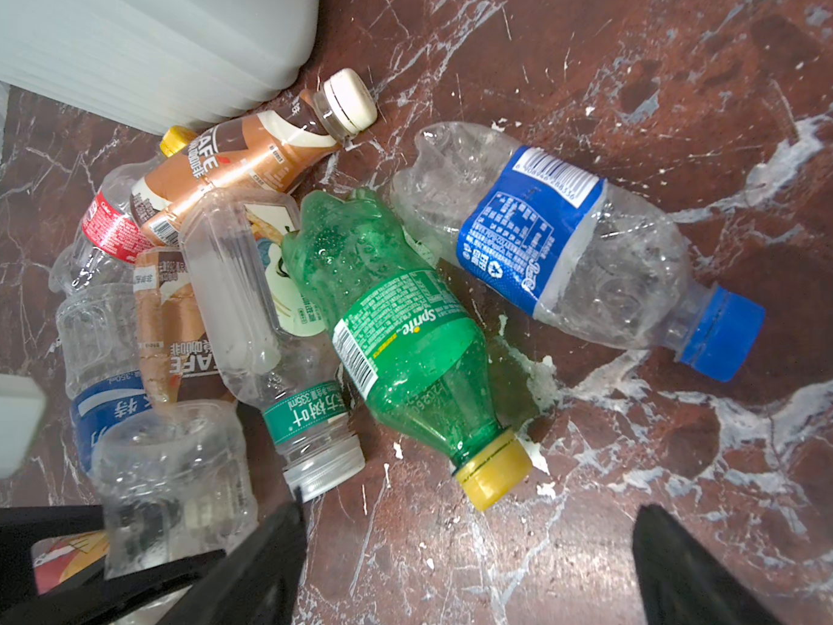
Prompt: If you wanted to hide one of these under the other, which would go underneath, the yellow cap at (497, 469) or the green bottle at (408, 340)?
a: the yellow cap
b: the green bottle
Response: a

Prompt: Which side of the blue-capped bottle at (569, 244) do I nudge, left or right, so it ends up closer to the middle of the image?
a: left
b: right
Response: b

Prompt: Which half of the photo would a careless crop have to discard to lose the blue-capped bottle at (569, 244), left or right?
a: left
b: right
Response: b

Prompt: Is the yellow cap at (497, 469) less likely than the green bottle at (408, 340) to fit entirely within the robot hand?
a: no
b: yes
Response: a

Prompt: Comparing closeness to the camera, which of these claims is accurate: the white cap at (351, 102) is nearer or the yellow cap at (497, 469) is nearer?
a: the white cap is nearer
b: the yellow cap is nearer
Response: b

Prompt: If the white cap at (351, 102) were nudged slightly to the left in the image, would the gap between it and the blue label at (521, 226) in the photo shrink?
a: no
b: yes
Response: a

